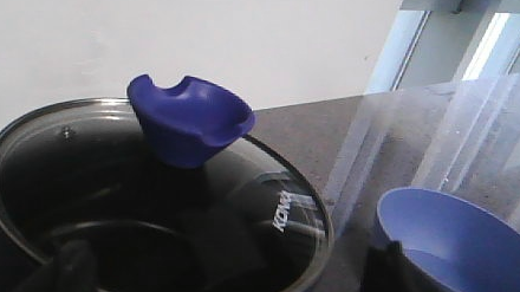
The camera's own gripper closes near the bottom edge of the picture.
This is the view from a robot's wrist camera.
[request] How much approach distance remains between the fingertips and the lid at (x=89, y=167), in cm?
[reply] 20.3
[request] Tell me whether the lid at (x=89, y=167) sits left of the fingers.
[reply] yes
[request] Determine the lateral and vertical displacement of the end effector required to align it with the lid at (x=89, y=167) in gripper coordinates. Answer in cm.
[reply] 7.8 left / 6.9 down
